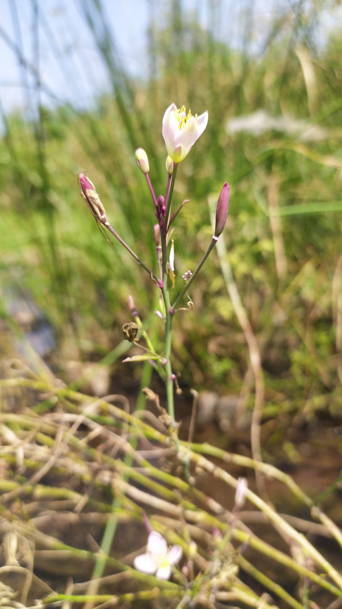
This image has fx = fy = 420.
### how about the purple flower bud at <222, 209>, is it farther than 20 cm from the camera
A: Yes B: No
B

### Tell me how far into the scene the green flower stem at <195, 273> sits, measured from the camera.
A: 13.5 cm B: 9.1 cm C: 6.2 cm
B

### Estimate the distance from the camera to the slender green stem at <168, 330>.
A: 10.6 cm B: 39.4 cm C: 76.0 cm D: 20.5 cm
A

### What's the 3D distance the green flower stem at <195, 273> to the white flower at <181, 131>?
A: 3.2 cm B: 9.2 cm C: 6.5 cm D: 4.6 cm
A

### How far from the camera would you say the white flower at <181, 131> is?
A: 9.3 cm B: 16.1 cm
A

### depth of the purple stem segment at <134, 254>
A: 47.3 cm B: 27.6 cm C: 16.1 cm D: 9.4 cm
D

